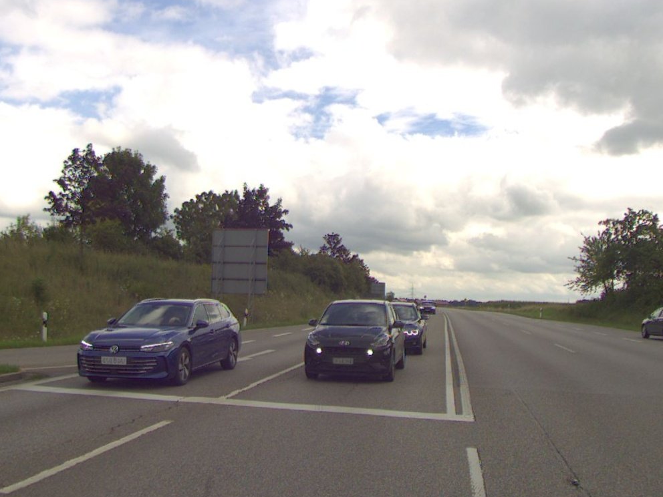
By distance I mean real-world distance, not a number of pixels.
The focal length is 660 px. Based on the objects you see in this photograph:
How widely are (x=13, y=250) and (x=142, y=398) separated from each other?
24935 mm

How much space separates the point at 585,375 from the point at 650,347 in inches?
388

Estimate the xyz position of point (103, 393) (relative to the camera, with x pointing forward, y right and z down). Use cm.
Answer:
(959, -347, 210)

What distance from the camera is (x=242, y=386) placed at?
1034 centimetres

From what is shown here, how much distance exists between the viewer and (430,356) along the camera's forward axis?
16.4 meters

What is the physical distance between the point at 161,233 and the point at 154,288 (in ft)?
56.6

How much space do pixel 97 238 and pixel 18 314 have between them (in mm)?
21904

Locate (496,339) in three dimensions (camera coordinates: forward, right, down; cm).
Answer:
(2357, 565, 307)

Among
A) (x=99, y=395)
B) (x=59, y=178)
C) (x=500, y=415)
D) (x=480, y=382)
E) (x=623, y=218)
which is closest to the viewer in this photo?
(x=500, y=415)

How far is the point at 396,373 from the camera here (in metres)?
12.8

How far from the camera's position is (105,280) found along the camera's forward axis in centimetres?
3197

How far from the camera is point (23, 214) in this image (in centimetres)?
3960

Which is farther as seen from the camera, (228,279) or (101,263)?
(228,279)

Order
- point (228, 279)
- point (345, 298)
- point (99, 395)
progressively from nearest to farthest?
point (99, 395) → point (228, 279) → point (345, 298)

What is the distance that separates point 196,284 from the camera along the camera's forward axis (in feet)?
137

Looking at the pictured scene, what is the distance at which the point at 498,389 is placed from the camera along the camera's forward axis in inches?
425

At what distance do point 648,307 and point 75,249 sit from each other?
4482 centimetres

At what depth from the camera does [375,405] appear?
898 centimetres

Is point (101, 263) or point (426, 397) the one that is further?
point (101, 263)

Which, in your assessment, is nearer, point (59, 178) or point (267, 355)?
point (267, 355)

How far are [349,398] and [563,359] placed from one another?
8.99 meters

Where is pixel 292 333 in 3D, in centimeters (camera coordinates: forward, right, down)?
(2444, -150, 307)

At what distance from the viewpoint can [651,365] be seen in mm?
15847
